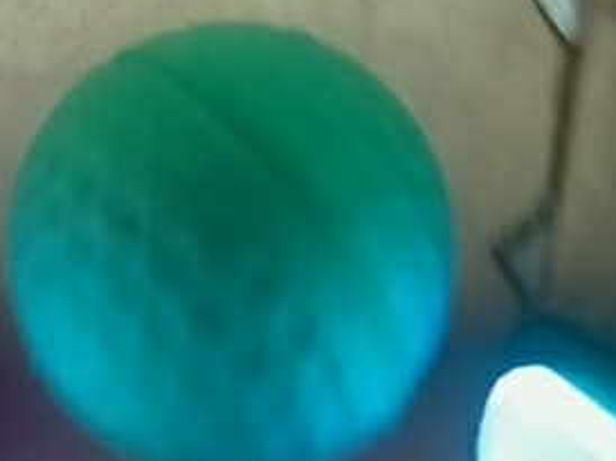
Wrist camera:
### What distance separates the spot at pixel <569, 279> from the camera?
approx. 9.9 centimetres

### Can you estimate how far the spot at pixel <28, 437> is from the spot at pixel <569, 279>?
approx. 6.9 centimetres

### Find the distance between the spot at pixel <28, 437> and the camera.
approx. 8.9 centimetres

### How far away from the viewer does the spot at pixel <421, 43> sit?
approx. 8.8 centimetres

